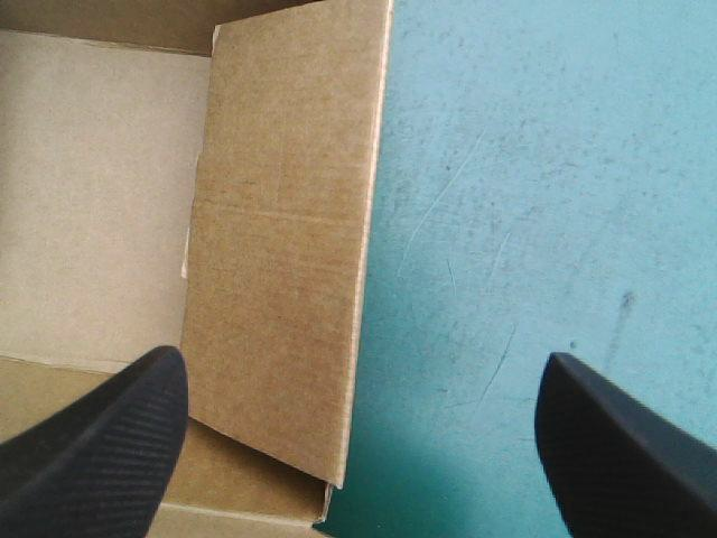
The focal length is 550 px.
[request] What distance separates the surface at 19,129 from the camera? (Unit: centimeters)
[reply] 30.8
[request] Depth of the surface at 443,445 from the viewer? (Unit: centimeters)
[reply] 29.5
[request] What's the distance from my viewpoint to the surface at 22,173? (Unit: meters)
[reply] 0.306
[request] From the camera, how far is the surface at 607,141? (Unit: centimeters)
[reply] 30.5
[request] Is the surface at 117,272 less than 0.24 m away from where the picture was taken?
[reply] no
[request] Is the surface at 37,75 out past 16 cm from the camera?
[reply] yes
